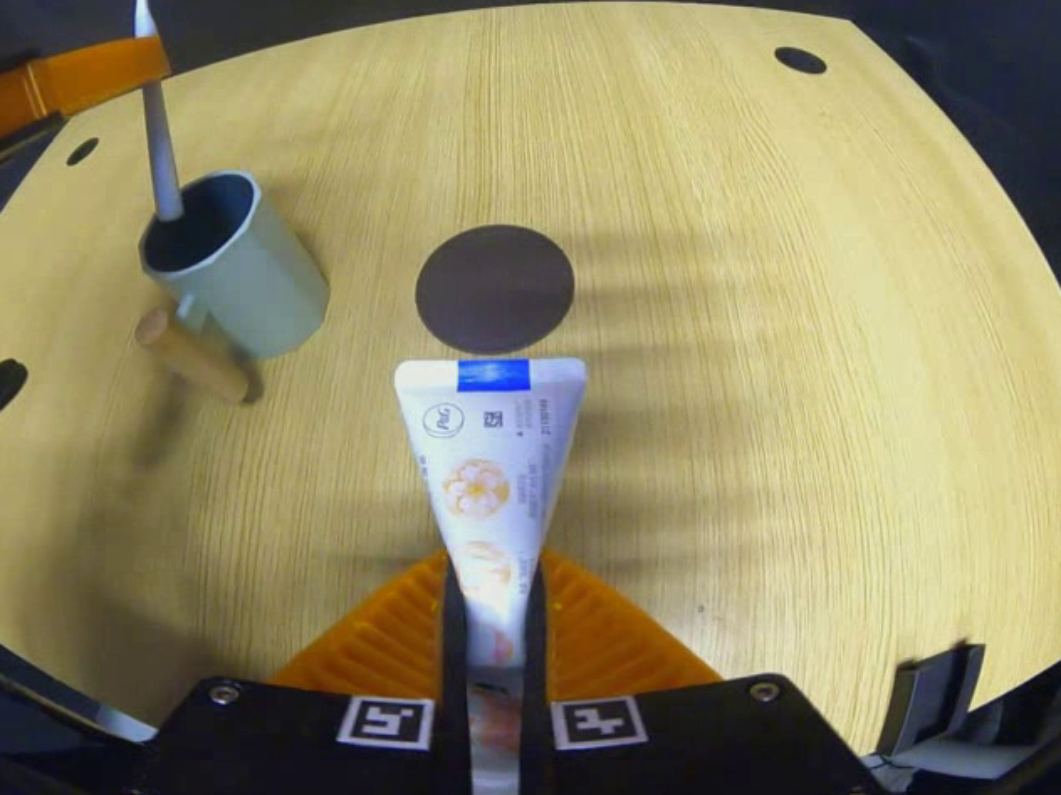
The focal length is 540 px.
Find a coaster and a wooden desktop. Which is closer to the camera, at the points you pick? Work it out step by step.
Coaster: at (494, 287), depth ≈ 28.3 cm
Wooden desktop: at (751, 384), depth ≈ 23.3 cm
Depths: 23.3 < 28.3
Closer: wooden desktop
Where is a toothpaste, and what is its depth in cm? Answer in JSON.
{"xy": [491, 450], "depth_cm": 11.9}
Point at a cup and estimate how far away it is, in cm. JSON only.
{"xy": [239, 275], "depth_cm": 22.2}
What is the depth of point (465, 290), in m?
0.285
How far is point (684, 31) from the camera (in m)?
0.428
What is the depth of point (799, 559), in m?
0.185
